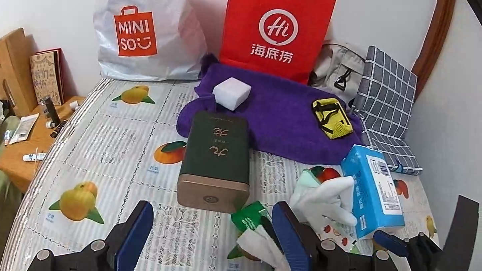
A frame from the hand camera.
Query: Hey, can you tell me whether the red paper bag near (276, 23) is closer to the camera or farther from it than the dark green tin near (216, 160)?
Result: farther
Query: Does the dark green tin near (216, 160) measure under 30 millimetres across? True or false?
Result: false
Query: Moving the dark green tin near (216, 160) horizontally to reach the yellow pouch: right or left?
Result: right
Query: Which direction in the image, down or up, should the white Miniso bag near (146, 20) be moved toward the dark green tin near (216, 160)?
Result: down
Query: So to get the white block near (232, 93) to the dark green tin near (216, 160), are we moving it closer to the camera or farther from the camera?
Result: closer
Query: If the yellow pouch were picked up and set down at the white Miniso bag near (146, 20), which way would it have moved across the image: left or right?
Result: left
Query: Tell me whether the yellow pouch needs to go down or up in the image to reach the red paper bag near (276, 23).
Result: up
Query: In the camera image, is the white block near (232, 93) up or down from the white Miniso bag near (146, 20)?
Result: down
